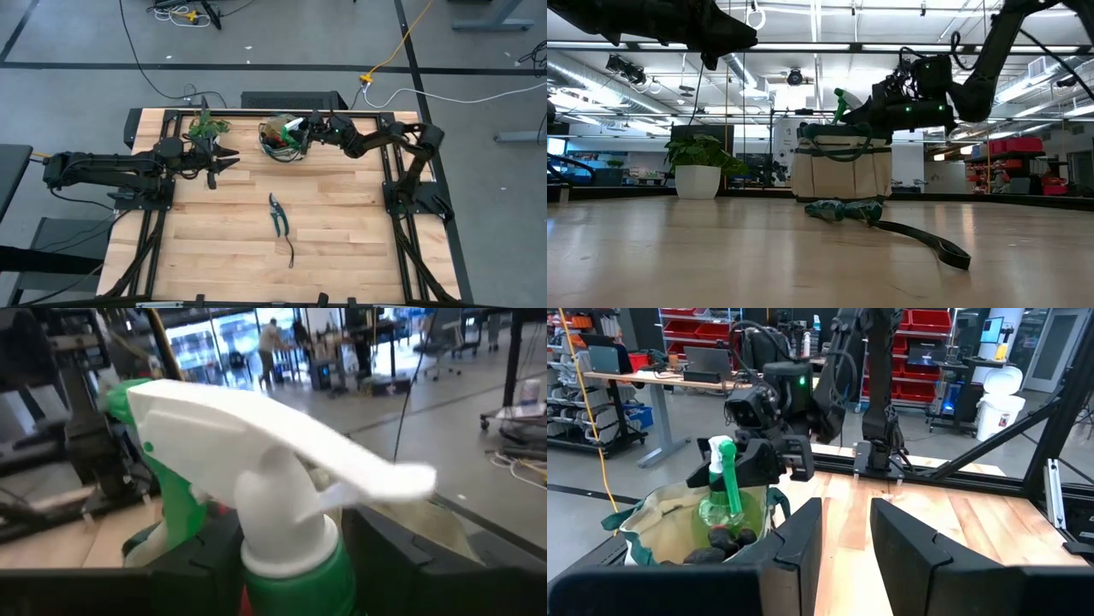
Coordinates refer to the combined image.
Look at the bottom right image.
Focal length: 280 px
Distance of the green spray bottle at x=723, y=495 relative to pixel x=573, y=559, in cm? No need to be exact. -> 174 centimeters.
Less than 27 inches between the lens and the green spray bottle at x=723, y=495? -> Yes.
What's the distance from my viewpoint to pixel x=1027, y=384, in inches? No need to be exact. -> 177 inches.
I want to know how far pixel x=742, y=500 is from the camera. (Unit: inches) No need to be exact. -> 13 inches.
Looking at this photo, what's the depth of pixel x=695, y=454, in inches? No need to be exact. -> 106 inches.
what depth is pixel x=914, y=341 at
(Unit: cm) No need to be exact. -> 399 centimeters.
